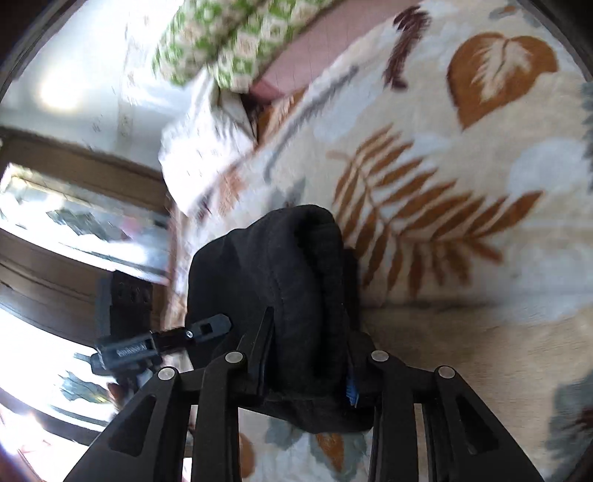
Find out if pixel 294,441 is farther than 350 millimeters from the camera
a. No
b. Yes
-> a.
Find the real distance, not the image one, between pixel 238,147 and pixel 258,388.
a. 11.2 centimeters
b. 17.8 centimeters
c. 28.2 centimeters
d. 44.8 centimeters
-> d.
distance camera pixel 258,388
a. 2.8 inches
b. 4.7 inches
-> a.
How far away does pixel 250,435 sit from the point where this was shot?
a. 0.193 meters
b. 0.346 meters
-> a.
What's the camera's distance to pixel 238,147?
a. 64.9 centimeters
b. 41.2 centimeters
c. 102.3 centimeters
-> b.
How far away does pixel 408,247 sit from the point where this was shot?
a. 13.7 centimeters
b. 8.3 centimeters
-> a.
